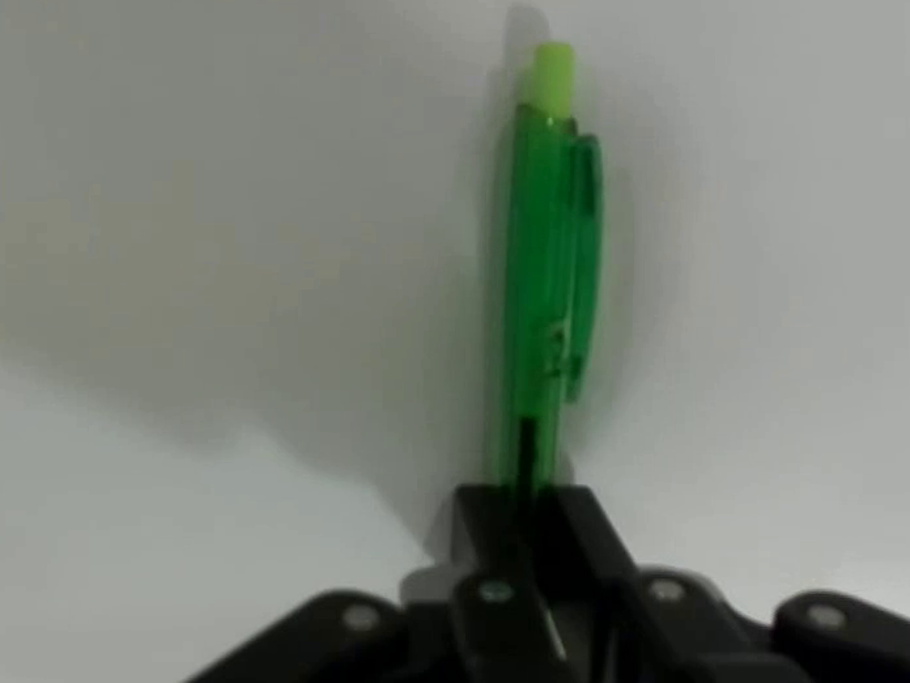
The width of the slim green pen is 0.6 in.
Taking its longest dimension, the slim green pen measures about 2.8 in.
